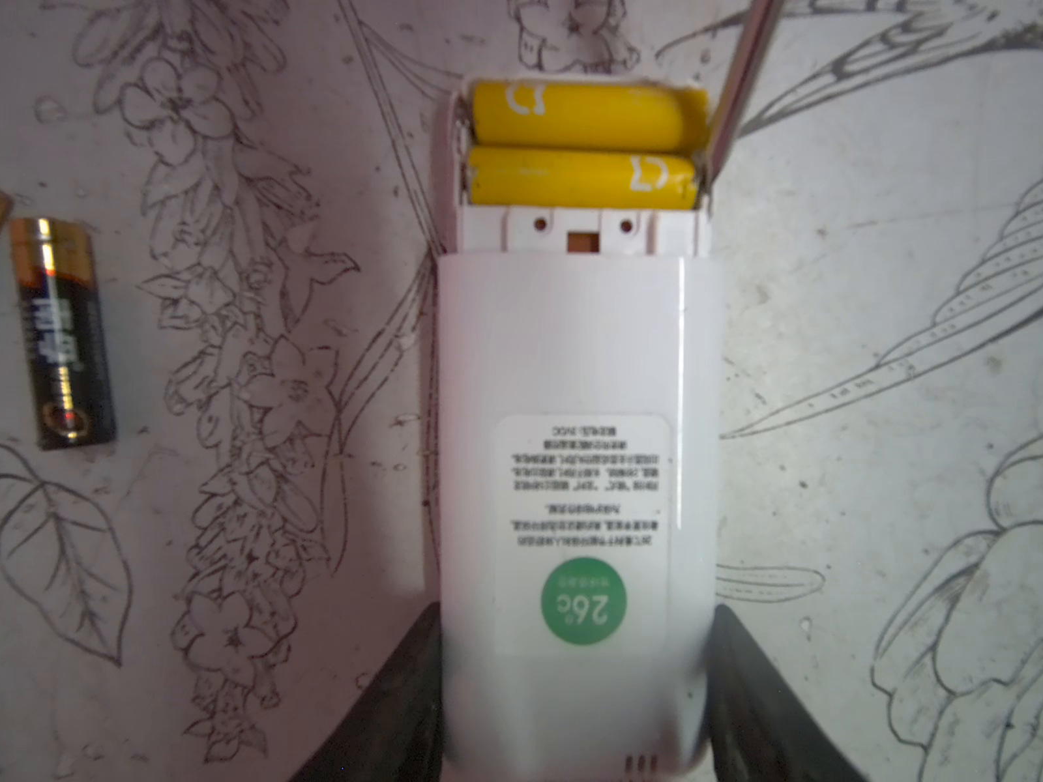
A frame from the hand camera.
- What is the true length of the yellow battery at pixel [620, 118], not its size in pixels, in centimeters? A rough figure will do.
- My estimate is 4 cm.
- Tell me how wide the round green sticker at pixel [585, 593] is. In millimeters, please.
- I'd say 15 mm.
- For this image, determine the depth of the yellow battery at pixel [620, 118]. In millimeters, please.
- Roughly 80 mm.
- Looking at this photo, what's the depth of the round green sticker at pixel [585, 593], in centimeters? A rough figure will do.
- 8 cm or so.
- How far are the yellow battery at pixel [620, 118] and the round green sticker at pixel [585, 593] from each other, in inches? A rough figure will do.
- Around 3 in.
